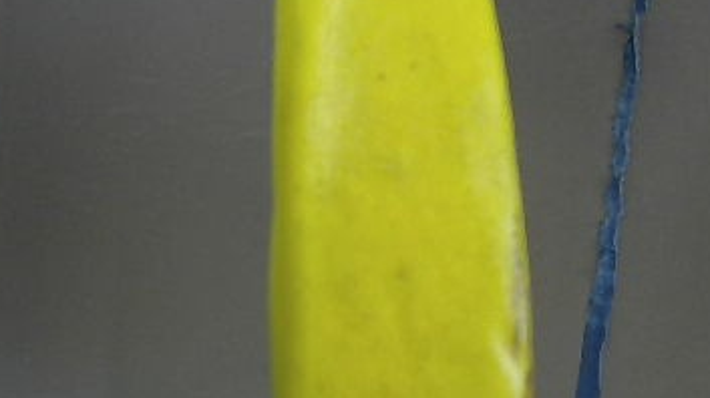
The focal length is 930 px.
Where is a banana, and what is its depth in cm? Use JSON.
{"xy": [399, 236], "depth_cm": 10.3}
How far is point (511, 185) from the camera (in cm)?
10.6
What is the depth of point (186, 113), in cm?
50.6
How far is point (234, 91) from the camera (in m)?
0.489
